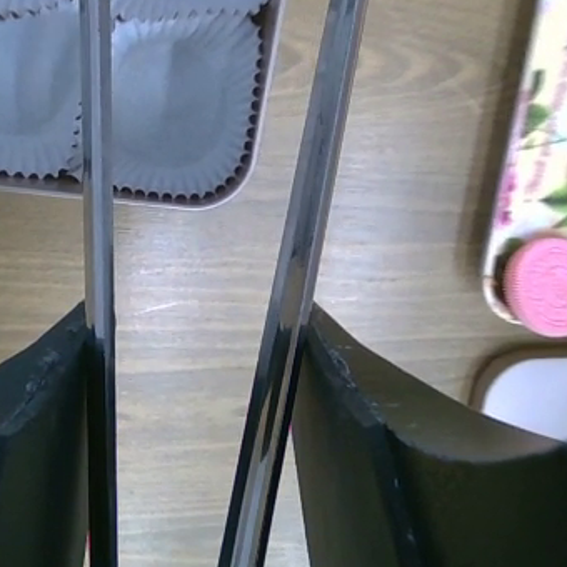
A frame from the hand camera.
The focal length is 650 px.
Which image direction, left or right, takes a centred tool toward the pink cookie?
right
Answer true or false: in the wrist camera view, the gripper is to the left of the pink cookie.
true
